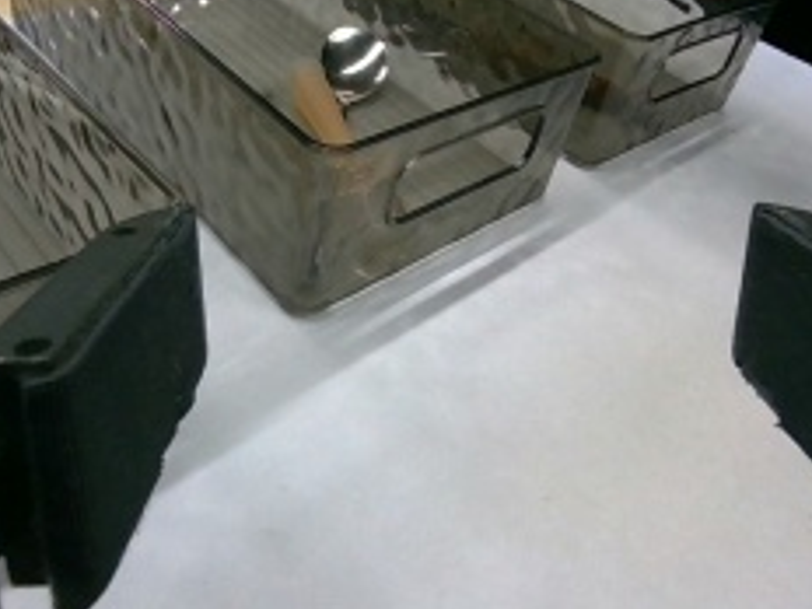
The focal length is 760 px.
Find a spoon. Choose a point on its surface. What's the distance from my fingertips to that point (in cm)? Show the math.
Where the fingertips would meet: at (476, 247), depth ~ 11.4 cm
Spoon: at (355, 50), depth ~ 37.9 cm
Ahead = object depth - fingertip depth = 37.9 - 11.4 = 26.5 cm
Right of the fingertips ~ -3.8 cm
Down from the fingertips ~ -8.0 cm
Straight-line distance = sqrt(ahead**2 + right**2 + down**2) = sqrt(26.5**2 + (-3.8)**2 + (-8.0)**2) = 27.9 cm
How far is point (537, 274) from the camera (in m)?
0.319
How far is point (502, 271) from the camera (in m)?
0.317
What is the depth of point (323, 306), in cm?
27.6
